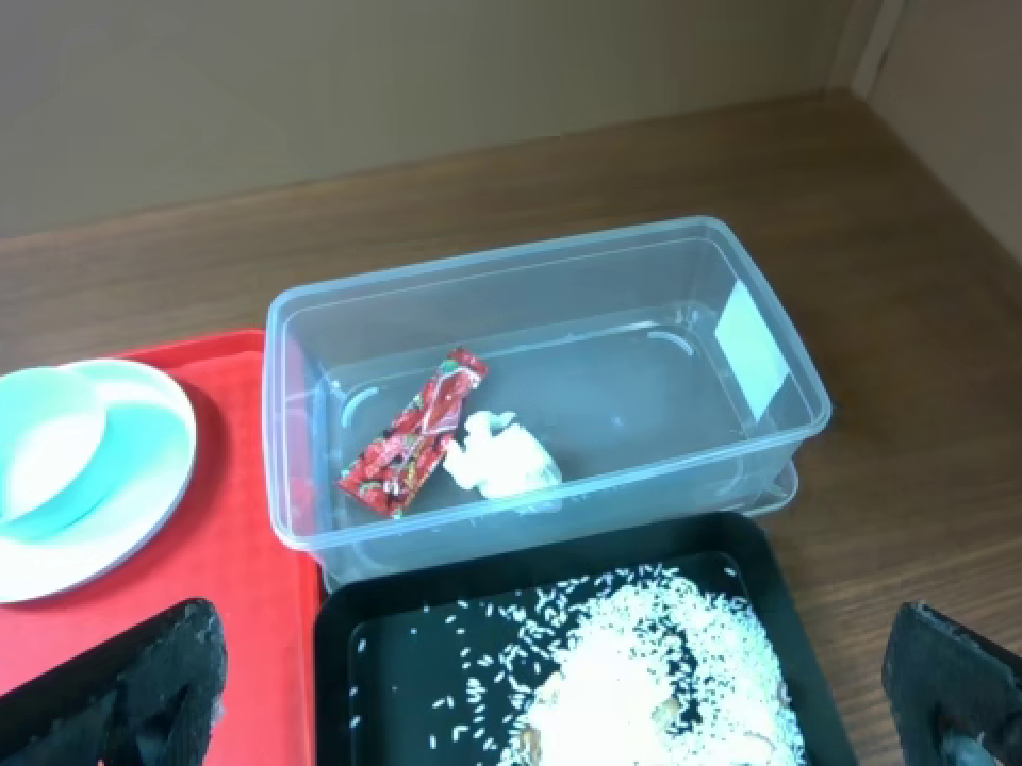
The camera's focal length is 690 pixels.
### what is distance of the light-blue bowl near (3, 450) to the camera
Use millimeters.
Approximately 484 millimeters.

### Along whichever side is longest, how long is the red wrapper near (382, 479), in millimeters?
Approximately 129 millimeters.

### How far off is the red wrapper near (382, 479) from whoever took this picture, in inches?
Approximately 18.0 inches.

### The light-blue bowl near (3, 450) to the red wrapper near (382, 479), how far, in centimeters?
Approximately 27.8 centimeters.

